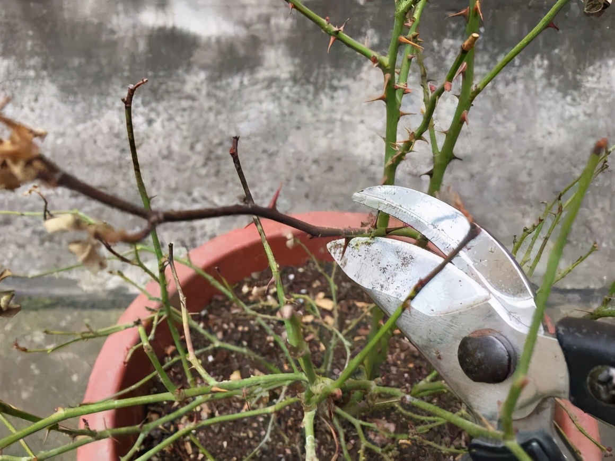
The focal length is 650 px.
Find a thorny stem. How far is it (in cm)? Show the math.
Position in the image: (154, 231)
Endpoints: (129, 86), (191, 383)
Size in pixels = √((191 − 129)² + (383 − 86)²) = 303 px
True size ≈ 9.3 cm
Depth = focal length × true size / size in pixels = 650 × 9.3 / 303 = 20.0 cm
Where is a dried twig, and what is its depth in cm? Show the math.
Position in the image: (185, 322)
Endpoints: (168, 245), (208, 383)
Size in pixels = √((208 − 168)² + (383 − 245)²) = 144 px
True size ≈ 4.7 cm
Depth = focal length × true size / size in pixels = 650 × 4.7 / 144 = 21.2 cm
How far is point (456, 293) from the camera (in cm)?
21.1
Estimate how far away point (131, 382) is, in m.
0.30
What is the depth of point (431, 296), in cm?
21.4
